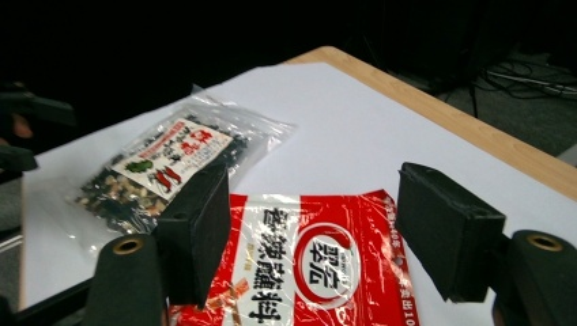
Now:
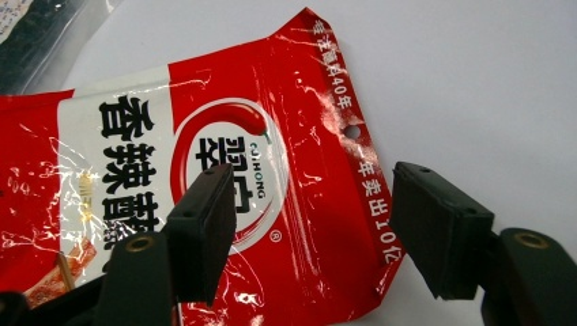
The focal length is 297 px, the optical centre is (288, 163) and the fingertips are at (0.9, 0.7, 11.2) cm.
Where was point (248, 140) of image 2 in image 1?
[340, 250]
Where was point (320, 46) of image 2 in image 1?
[386, 210]
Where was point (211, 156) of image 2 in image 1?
[319, 253]
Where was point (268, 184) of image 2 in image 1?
[348, 277]
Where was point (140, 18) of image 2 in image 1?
[285, 162]
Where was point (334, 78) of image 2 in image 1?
[392, 229]
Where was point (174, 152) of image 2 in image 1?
[297, 245]
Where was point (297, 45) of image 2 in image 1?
[374, 205]
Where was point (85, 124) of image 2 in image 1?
[253, 217]
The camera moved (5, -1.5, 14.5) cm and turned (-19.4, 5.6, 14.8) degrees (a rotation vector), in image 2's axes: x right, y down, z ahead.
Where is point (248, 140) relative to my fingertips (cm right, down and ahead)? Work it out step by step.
Same point in image 1: (340, 250)
Lens distortion: small
With the camera's turn undone = (340, 250) rotated by (19.4, -5.6, -14.8) degrees = (316, 136)
Shift in x = 316 - 248 = 68 px
Pixels from centre = 316 - 288 = 28 px
Depth = (focal length · move right - pixels from centre · move ahead) / shift = (297 · 5 - 28 · 14.5) / 68 = (1485 - 406) / 68 = 1079 / 68 = 15.9 cm
Right of the camera = (x - centre x) · depth / focal length = (248 - 288) · 15.9 / 297 = -2.1 cm
Down from the camera = (y - centre y) · depth / focal length = (140 - 163) · 15.9 / 297 = -1.2 cm
Offset = (right, down, depth) - fingertips = (-2.1, -1.2, 15.9) - (0.9, 0.7, 11.2) = (-3.0, -1.9, 4.7) cm
Would the fingertips close on that exact spot? no
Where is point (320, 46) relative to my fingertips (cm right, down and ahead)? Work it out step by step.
Same point in image 1: (386, 210)
Lens distortion: small
With the camera's turn undone = (386, 210) rotated by (19.4, -5.6, -14.8) degrees = (352, 87)
Shift in y = 87 - 46 = 41 px
Pixels from centre = 87 - 163 = -76 px
Depth = (focal length · move down - pixels from centre · move ahead) / shift = (297 · (-1.5) - (-76) · 14.5) / 41 = (-445.5 - (-1102)) / 41 = 656.5 / 41 = 16.0 cm
Right of the camera = (x - centre x) · depth / focal length = (320 - 288) · 16.0 / 297 = 1.7 cm
Down from the camera = (y - centre y) · depth / focal length = (46 - 163) · 16.0 / 297 = -6.3 cm
Offset = (right, down, depth) - fingertips = (1.7, -6.3, 16.0) - (0.9, 0.7, 11.2) = (0.8, -7.0, 4.8) cm
Would the fingertips close on that exact spot? no
